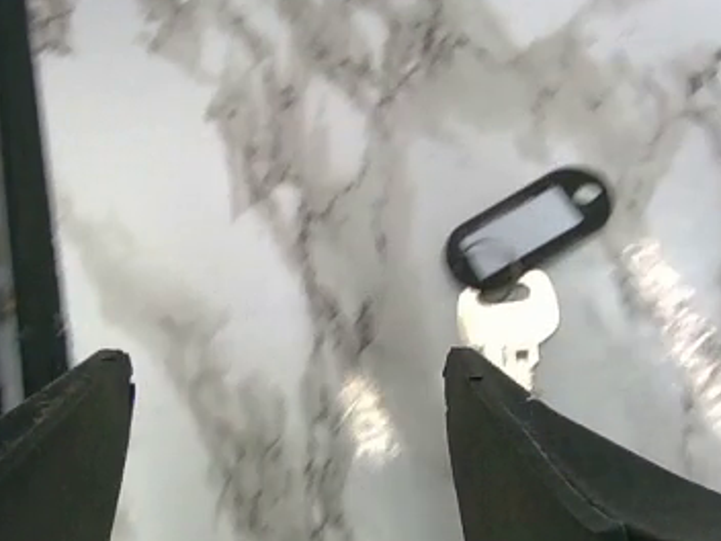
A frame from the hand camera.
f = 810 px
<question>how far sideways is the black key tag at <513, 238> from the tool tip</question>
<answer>right: 61 mm</answer>
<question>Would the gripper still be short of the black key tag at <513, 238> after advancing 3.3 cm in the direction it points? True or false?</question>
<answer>true</answer>
